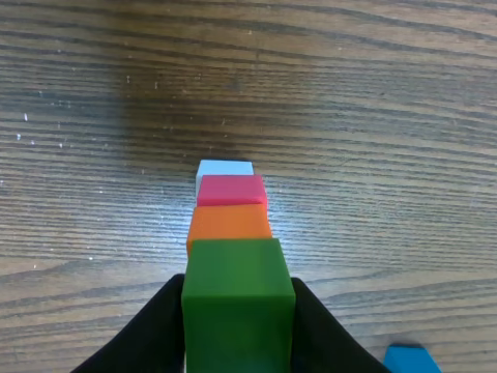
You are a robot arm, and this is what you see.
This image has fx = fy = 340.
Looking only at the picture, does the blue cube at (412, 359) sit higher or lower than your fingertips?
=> Lower
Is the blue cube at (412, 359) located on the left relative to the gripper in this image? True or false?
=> False
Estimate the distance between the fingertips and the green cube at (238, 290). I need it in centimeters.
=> About 2.5 centimeters
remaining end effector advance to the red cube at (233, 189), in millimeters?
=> About 36 millimeters
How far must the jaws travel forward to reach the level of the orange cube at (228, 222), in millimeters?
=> About 15 millimeters
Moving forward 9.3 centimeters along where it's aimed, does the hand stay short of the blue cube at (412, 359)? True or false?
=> False
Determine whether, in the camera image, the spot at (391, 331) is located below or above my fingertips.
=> Below
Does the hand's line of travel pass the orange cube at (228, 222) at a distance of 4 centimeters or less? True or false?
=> True
